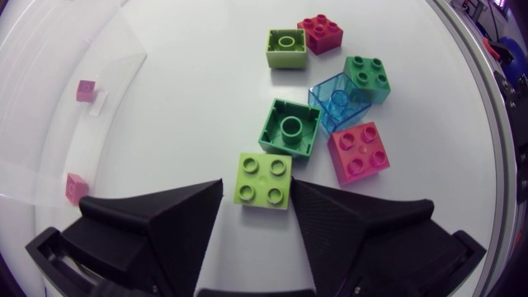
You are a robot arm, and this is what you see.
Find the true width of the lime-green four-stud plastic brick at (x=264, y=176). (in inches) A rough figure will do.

around 1 in

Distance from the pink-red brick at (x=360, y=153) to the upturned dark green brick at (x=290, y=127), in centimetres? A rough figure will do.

around 5 cm

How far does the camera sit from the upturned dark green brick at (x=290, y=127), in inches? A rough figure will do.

around 5 in

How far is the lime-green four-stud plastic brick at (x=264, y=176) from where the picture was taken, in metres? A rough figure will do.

around 0.10 m

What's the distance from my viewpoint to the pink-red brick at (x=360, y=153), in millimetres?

around 99 mm

